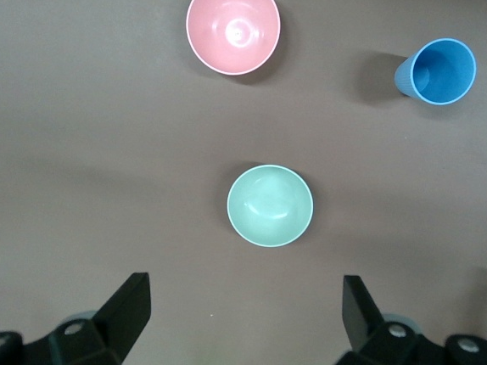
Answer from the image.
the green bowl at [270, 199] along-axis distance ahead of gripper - 39 centimetres
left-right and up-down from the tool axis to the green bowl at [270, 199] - right by 1 centimetre; down by 5 centimetres
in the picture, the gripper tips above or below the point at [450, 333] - above
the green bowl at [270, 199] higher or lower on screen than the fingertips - higher
